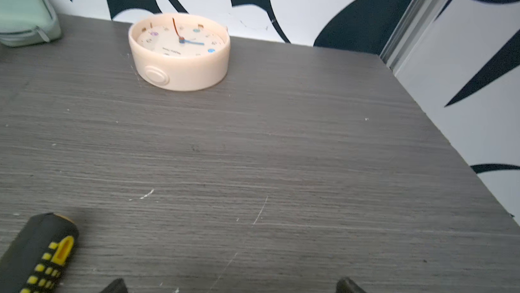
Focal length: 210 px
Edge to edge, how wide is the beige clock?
11.0 cm
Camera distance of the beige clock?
25.0 cm
